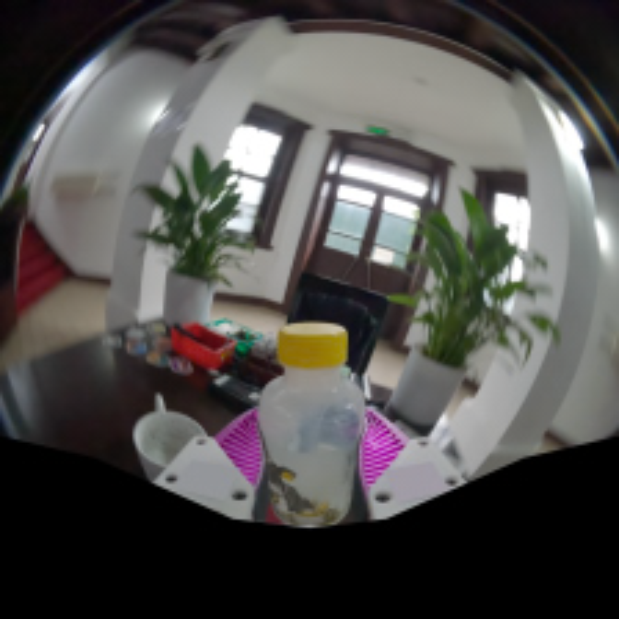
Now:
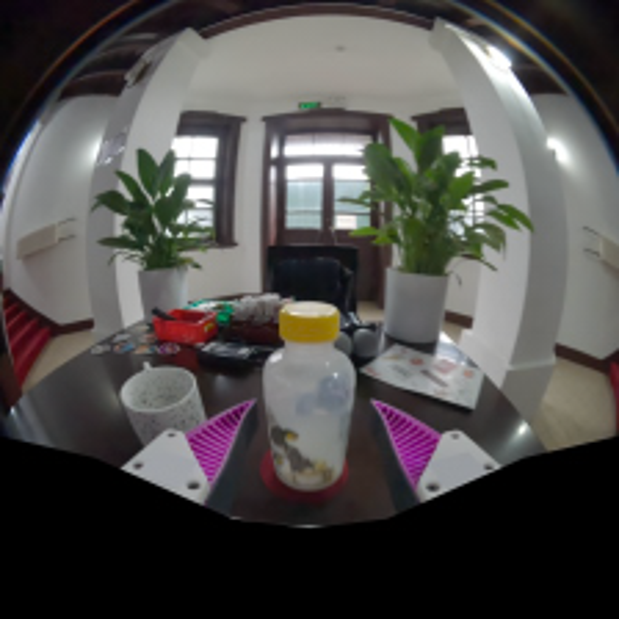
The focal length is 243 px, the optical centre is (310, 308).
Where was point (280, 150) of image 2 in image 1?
[337, 167]
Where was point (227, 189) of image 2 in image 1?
[277, 191]
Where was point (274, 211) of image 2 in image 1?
[317, 227]
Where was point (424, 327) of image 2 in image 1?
[428, 410]
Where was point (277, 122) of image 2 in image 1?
[342, 139]
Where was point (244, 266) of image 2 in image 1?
[273, 272]
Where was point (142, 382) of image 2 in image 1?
[154, 423]
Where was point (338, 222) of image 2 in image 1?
[376, 255]
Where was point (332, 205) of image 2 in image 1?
[374, 237]
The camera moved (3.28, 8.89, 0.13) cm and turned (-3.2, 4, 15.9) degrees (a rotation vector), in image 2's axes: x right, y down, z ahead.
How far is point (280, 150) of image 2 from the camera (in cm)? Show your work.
In image 1: (337, 167)
Lens distortion: too large to triangulate
Depth ≈ 314.2 cm
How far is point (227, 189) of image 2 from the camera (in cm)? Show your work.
In image 1: (277, 191)
Lens distortion: too large to triangulate
Depth ≈ 307.5 cm
